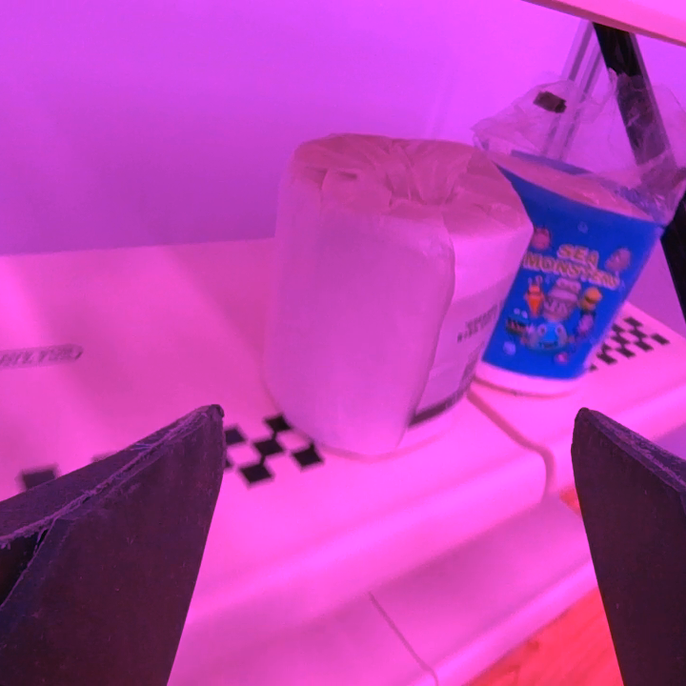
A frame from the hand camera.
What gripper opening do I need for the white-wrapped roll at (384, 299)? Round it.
9 cm
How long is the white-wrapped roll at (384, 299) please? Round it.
14 cm
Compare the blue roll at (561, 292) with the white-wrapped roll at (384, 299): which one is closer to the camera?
The white-wrapped roll
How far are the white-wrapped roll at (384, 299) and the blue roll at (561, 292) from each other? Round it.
12 cm
